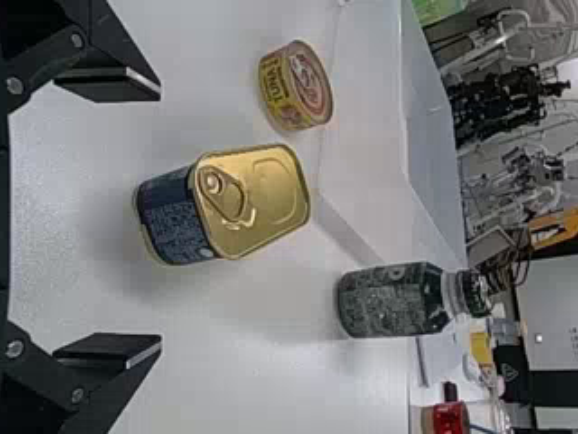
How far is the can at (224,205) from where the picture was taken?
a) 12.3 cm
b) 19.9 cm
b

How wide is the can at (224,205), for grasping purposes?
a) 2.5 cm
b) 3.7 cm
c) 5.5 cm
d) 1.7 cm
c

